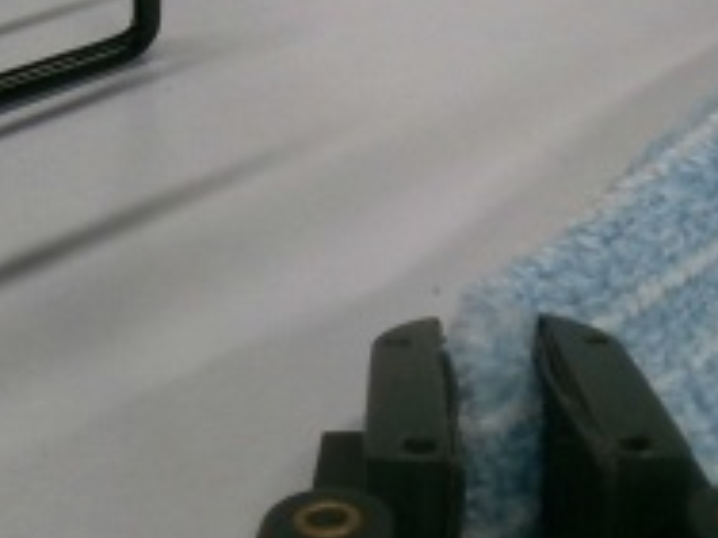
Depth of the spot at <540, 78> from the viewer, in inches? Approx. 6.0 in
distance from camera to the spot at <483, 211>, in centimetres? Approx. 13.6 cm
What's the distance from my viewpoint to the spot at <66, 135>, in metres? Approx. 0.128 m
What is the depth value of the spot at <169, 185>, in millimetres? Approx. 127 mm
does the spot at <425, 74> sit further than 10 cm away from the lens Yep
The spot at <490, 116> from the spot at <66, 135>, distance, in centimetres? Approx. 6.9 cm
